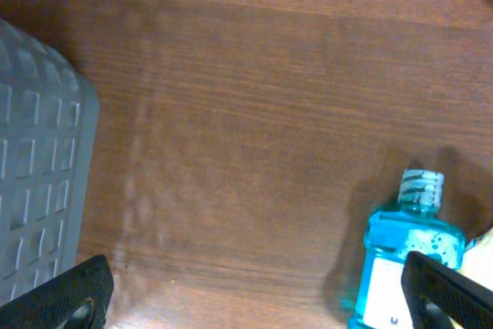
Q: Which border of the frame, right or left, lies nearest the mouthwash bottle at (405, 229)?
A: Right.
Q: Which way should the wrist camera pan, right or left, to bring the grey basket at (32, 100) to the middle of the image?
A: Left.
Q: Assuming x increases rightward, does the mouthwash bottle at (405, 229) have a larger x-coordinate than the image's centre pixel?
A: Yes.
